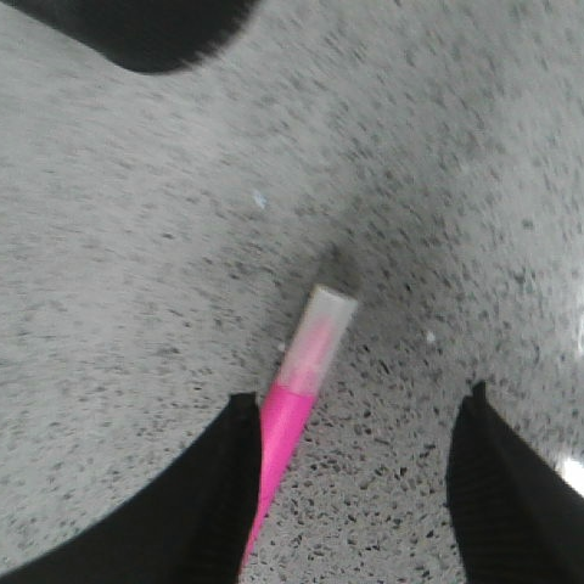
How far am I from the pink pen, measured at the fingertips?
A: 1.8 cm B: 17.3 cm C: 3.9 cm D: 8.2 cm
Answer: D
